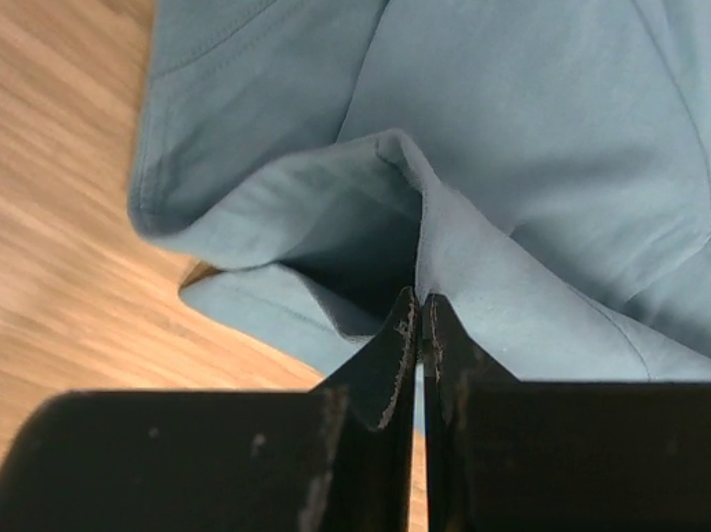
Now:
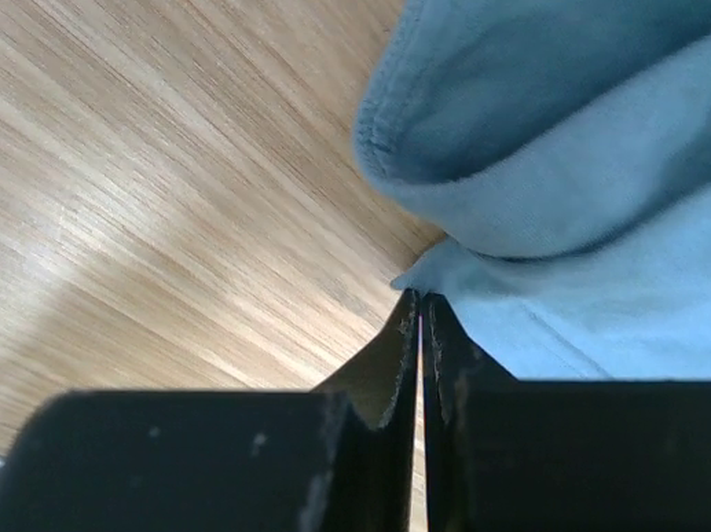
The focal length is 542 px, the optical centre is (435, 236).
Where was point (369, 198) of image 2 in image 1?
[166, 253]
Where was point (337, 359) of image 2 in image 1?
[177, 375]
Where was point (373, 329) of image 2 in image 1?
[197, 346]
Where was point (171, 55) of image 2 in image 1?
[10, 186]
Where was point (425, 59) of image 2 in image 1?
[173, 166]
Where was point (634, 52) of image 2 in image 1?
[299, 142]
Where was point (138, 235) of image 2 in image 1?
[4, 307]
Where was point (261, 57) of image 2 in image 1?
[72, 178]
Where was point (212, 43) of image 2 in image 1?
[37, 175]
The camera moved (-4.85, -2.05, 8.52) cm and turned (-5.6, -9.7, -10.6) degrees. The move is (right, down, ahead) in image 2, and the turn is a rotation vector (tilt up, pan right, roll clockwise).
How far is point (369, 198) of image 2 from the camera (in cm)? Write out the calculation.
Same point in image 1: (166, 253)
Lens distortion: small
With the camera's turn undone = (166, 253) rotated by (5.6, 9.7, 10.6) degrees = (277, 162)
Parallax in x = 277 - 369 = -92 px
Pixels from centre = 277 - 435 = -158 px
Depth = (focal length × move right - pixels from centre × move ahead) / parallax = (542 × (-4.85) - (-158) × 8.52) / (-92) = (-2628.7 - (-1346.16)) / (-92) = -1282.54 / (-92) = 13.9 cm
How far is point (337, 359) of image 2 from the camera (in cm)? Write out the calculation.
Same point in image 1: (177, 375)
Lens distortion: small
With the camera's turn undone = (177, 375) rotated by (5.6, 9.7, 10.6) degrees = (270, 275)
Parallax in y = 275 - 359 = -84 px
Pixels from centre = 275 - 236 = 39 px
Depth = (focal length × move down - pixels from centre × move ahead) / parallax = (542 × (-2.05) - 39 × 8.52) / (-84) = (-1111.1 - 332.28) / (-84) = -1443.38 / (-84) = 17.2 cm
